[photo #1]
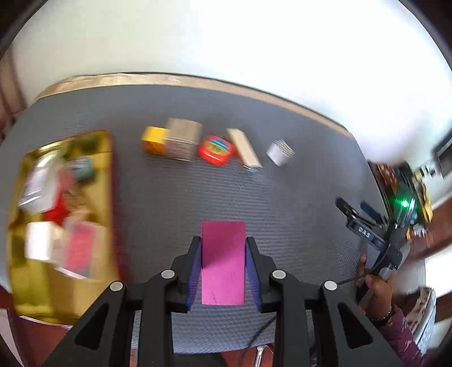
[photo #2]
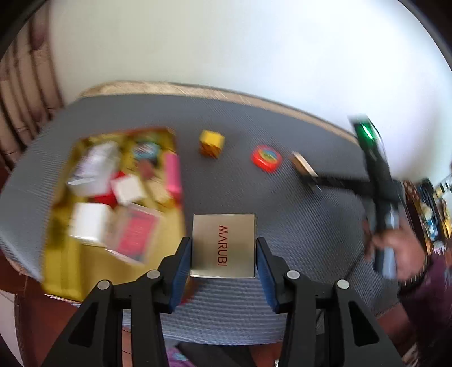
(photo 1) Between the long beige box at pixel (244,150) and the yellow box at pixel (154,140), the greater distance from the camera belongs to the long beige box.
